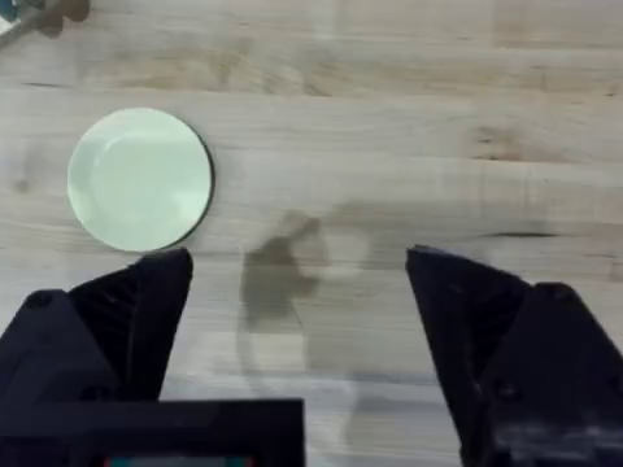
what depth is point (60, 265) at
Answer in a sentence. Looking through the camera, point (60, 265) is about 378 millimeters away.
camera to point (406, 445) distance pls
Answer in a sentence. The depth of point (406, 445) is 374 millimeters.
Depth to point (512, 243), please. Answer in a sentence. The range from the camera to point (512, 243) is 378 millimeters.
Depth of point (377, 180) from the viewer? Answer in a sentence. Point (377, 180) sits 379 millimeters from the camera.
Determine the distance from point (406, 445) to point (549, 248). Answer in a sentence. The distance of point (406, 445) from point (549, 248) is about 190 millimeters.
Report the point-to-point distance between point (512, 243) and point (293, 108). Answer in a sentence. Point (293, 108) lies at a distance from point (512, 243) of about 203 millimeters.
